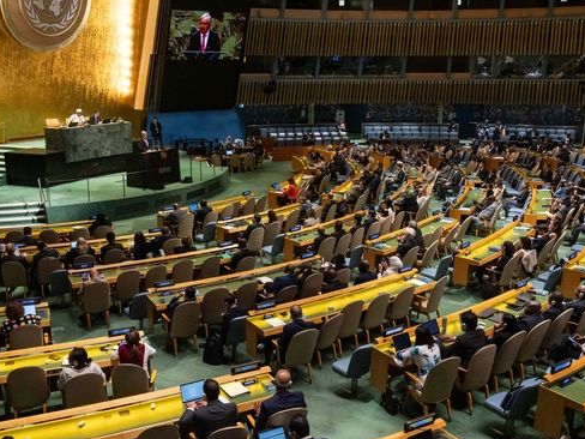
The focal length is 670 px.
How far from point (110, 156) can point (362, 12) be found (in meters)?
17.1

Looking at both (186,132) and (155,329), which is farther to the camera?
(186,132)

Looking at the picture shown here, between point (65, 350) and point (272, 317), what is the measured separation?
110 inches

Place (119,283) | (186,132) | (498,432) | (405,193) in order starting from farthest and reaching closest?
(186,132) → (405,193) → (119,283) → (498,432)

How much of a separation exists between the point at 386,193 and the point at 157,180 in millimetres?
7673

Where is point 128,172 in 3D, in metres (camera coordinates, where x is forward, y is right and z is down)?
(21.16, -5.24, -1.52)

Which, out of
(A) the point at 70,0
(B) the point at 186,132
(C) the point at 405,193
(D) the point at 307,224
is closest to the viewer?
(D) the point at 307,224

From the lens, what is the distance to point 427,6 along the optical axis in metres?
33.9

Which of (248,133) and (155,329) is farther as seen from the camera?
(248,133)

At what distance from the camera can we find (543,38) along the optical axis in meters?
31.1

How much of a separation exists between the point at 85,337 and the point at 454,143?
27.1m

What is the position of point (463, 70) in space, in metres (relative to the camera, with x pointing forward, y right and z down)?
(34.70, 8.78, -7.70)

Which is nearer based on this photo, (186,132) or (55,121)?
(55,121)

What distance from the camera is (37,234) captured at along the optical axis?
47.4 feet

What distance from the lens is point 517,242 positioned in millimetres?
13534

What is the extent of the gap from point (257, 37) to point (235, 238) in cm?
1909

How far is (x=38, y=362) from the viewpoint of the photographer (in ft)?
25.2

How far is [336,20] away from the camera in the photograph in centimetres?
3283

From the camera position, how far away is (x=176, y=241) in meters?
13.3

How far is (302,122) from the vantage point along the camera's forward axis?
35.5 metres

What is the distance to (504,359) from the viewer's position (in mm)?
8319

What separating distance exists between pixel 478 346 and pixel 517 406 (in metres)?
0.98

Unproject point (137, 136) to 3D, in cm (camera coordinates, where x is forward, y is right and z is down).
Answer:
(2792, -656, -352)
